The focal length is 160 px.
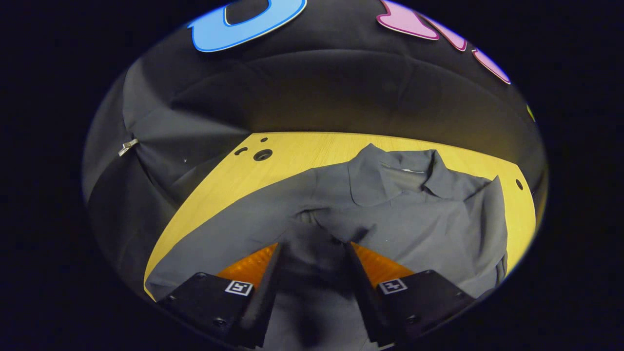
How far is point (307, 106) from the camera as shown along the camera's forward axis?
1.124 feet

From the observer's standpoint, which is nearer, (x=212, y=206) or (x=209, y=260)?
(x=209, y=260)

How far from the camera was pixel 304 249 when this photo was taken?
18.7 cm

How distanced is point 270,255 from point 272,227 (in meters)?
0.10

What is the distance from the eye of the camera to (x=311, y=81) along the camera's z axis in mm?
268

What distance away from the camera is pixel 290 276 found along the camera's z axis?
0.513 ft

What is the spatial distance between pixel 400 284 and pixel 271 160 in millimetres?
365

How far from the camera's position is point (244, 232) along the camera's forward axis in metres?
0.21

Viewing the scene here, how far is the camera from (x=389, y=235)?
18.8 centimetres

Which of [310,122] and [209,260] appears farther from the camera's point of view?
[310,122]

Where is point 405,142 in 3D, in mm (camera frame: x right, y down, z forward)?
(245, -111, 350)

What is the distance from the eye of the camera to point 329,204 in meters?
0.24

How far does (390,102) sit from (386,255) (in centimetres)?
32.9

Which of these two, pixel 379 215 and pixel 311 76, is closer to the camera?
pixel 379 215

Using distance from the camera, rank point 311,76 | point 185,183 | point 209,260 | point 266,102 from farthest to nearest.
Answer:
point 185,183 → point 266,102 → point 311,76 → point 209,260

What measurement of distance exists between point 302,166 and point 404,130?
283 millimetres

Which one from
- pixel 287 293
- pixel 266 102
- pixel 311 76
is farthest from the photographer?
pixel 266 102

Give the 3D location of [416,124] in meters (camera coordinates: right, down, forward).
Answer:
(0.257, -0.154, 0.302)

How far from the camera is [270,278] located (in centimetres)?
8.3

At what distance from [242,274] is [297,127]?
1.405ft

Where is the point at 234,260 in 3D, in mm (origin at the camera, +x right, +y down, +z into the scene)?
(-110, 129, 172)

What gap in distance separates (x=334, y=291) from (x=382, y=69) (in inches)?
15.83

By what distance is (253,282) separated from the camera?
0.07 meters
